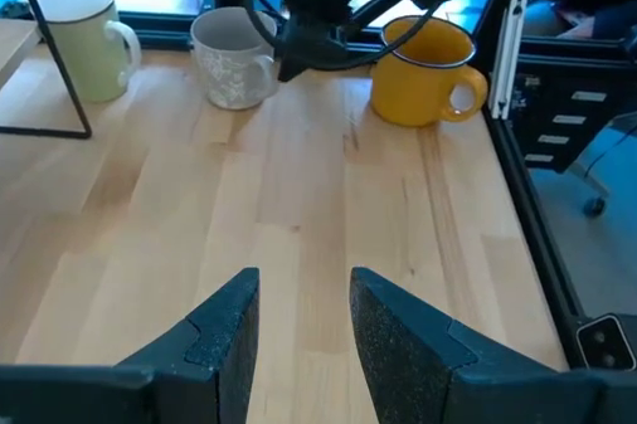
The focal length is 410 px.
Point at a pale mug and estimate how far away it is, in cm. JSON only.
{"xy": [78, 5], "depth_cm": 47.1}
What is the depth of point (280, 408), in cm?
32.8
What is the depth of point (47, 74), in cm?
59.4
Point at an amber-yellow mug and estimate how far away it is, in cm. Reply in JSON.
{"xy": [419, 73], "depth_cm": 46.7}
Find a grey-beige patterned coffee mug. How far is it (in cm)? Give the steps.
Location: (232, 54)
Edge pixels: (220, 8), (248, 107)
Apparent size = sqrt((248 - 220)**2 + (107 - 8)**2) = 103 px
Actual size ~ 13.0 cm
Depth = focal length * actual size / apparent size = 410 * 13.0 / 103 = 51.7 cm
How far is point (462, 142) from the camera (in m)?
0.518
